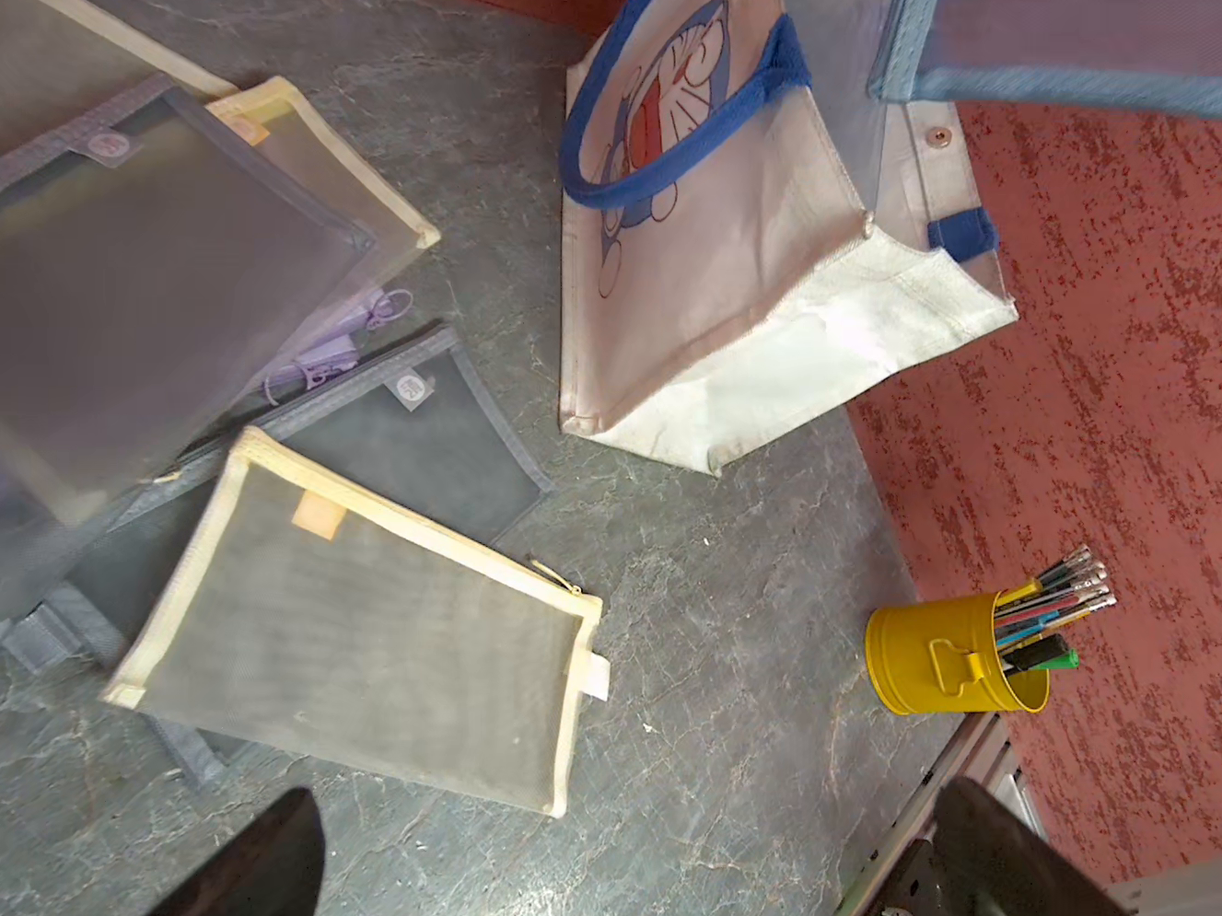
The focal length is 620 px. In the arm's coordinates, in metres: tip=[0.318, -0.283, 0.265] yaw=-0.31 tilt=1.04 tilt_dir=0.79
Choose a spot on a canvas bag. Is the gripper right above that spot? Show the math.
Canvas bag: at (750, 303)
Spot straight below the gripper: (286, 771)
Gap right in the picture ≈ 0.143 m
Gap up in the picture ≈ 0.205 m
Picture right, in the arm's axes = (cos(yaw), sin(yaw)) = (cos(-0.31), sin(-0.31)) = (0.952, -0.305)
Picture up, in the arm's axes = (-sin(yaw), cos(yaw)) = (0.305, 0.952)
Move = gap right * picture right + gap up * picture up = 0.143 * (0.952, -0.305) + 0.205 * (0.305, 0.952) = (0.199, 0.152) m
Target = tip + move = (0.318, -0.283) + (0.199, 0.152) = (0.517, -0.131) m
Distance to move = sqrt(0.199^2 + 0.152^2) = 0.250 m
Lined up (within 0.02 m)? 0.250 >= 0.02, so no
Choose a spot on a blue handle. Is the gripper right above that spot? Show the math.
Blue handle: at (781, 69)
Spot straight below the gripper: (286, 771)
Gap right in the picture ≈ 0.103 m
Gap up in the picture ≈ 0.269 m
Picture right, in the arm's axes = (cos(yaw), sin(yaw)) = (cos(-0.31), sin(-0.31)) = (0.952, -0.305)
Picture up, in the arm's axes = (-sin(yaw), cos(yaw)) = (0.305, 0.952)
Move = gap right * picture right + gap up * picture up = 0.103 * (0.952, -0.305) + 0.269 * (0.305, 0.952) = (0.180, 0.225) m
Target = tip + move = (0.318, -0.283) + (0.180, 0.225) = (0.498, -0.058) m
Distance to move = sqrt(0.180^2 + 0.225^2) = 0.288 m
Lined up (within 0.02 m)? 0.288 >= 0.02, so no
